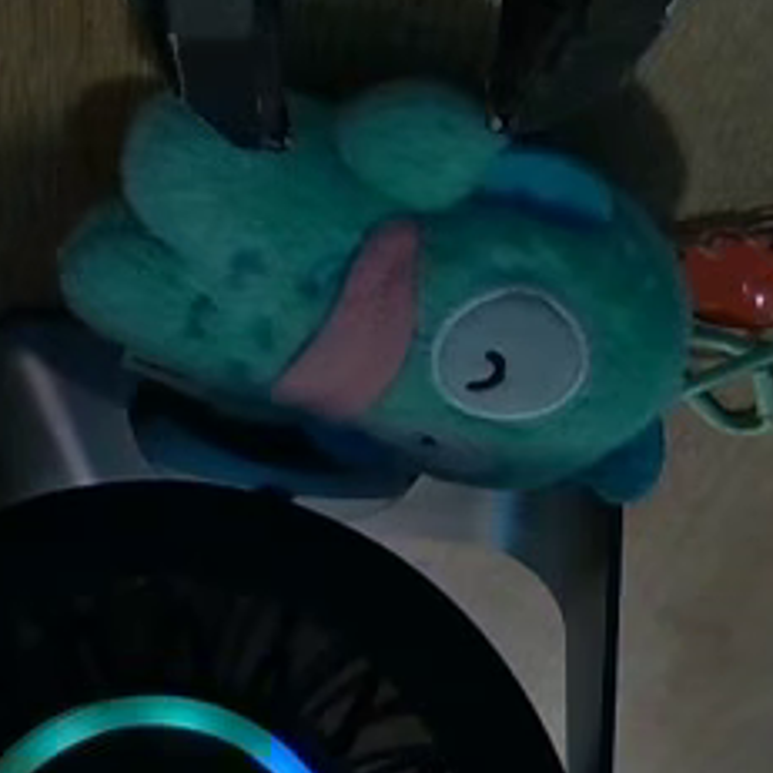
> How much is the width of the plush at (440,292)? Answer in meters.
0.091
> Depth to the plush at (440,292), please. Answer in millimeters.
198
